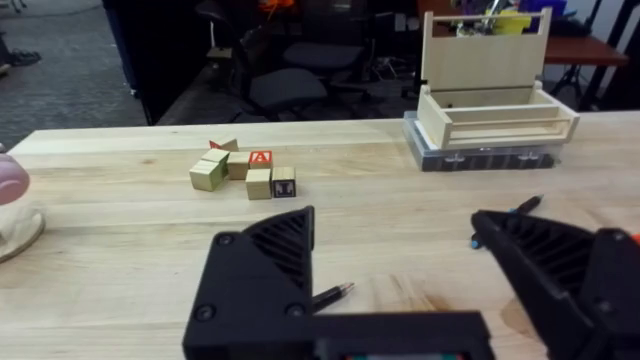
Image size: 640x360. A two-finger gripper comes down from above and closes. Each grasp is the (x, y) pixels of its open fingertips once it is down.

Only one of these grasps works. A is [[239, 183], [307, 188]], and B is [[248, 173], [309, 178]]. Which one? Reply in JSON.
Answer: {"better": "A", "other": "slips"}

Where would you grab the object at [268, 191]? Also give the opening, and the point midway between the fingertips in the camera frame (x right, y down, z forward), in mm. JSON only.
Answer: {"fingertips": [[240, 194], [303, 178]], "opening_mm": 83, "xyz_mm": [-56, 3, 461]}

